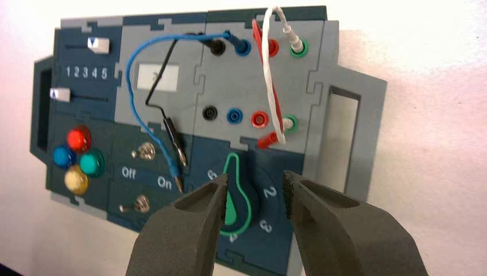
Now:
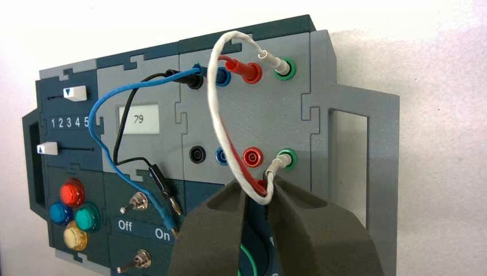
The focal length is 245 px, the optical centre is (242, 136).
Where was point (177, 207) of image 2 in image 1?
[183, 159]
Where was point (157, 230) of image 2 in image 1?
[160, 178]
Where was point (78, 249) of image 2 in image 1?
[78, 193]
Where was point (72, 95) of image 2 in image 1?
[96, 46]
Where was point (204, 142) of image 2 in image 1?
[217, 103]
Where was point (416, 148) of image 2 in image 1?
[392, 137]
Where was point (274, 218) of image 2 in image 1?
on the gripper
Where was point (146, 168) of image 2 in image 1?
[160, 120]
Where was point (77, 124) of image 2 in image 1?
[94, 75]
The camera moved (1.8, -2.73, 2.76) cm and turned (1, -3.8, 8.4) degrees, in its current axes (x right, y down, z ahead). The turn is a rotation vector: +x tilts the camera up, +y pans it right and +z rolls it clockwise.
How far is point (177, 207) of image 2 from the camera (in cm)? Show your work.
In image 1: (183, 159)
Lens distortion: small
With the camera's turn undone = (183, 159) rotated by (-1, 3.8, -8.4) degrees = (204, 170)
Parallax in y = 170 - 207 = -37 px
Pixels from centre = 170 - 136 = 34 px
Depth = (focal length * move down - pixels from centre * move ahead) / parallax = (245 * (-2.73) - 34 * 2.76) / (-37) = (-668.85 - 93.84) / (-37) = -762.69 / (-37) = 20.6 cm
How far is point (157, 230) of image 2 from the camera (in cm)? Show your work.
In image 1: (160, 178)
Lens distortion: small
With the camera's turn undone = (160, 178) rotated by (-1, 3.8, -8.4) degrees = (185, 192)
Parallax in y = 192 - 230 = -38 px
Pixels from centre = 192 - 136 = 56 px
Depth = (focal length * move down - pixels from centre * move ahead) / parallax = (245 * (-2.73) - 56 * 2.76) / (-38) = (-668.85 - 154.56) / (-38) = -823.41 / (-38) = 21.7 cm
